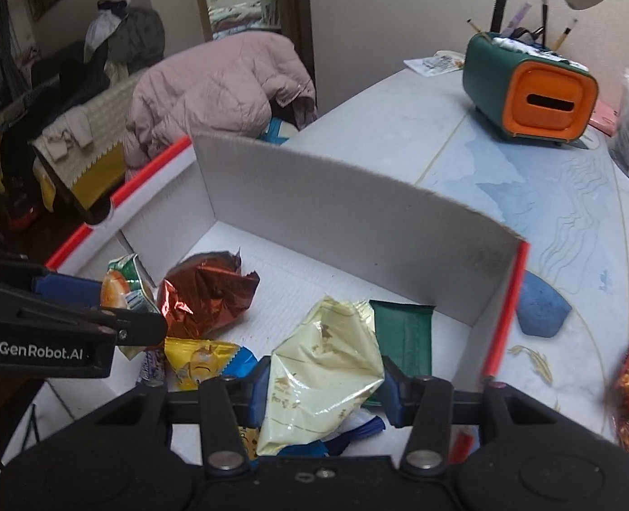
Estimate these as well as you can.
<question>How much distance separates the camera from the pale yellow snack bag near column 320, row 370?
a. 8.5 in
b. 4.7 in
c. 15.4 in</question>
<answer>b.</answer>
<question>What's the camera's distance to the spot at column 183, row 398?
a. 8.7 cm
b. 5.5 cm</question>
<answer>a.</answer>
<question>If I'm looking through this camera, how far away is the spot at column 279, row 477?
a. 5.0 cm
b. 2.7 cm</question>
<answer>a.</answer>
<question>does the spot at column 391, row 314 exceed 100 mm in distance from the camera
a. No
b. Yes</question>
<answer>b.</answer>
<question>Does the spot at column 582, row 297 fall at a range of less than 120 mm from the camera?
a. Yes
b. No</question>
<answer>b.</answer>
